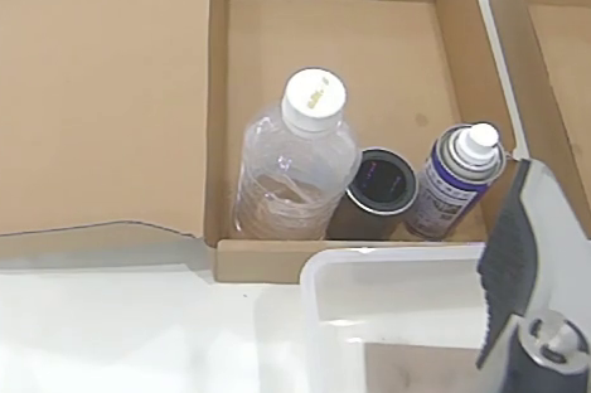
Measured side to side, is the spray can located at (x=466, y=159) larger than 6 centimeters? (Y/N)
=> N
